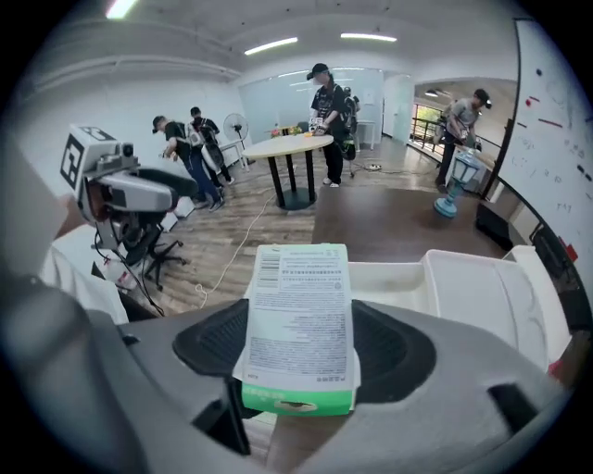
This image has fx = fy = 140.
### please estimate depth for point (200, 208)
Around 2.27 m

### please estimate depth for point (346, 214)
Around 0.35 m

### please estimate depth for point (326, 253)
Around 0.10 m

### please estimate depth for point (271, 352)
Around 0.07 m

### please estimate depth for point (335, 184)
Around 1.96 m

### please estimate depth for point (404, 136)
Around 3.41 m

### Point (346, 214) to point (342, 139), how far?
Around 1.67 m

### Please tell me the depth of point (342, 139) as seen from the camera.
Around 1.51 m

